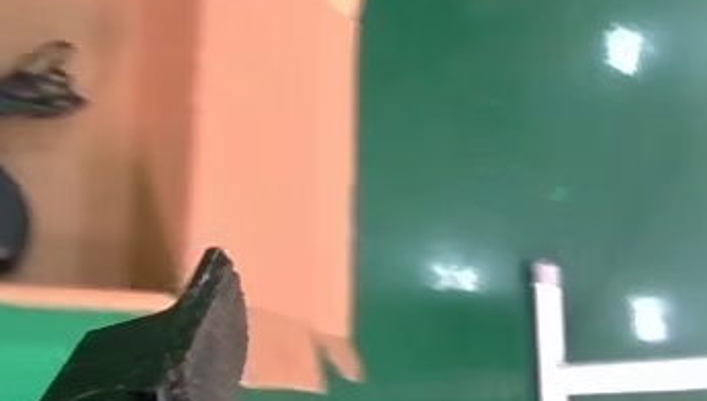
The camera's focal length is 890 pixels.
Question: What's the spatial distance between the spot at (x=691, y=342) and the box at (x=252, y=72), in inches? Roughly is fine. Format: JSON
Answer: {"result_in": 76}

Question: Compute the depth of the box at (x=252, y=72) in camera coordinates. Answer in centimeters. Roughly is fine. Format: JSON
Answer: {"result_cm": 49}

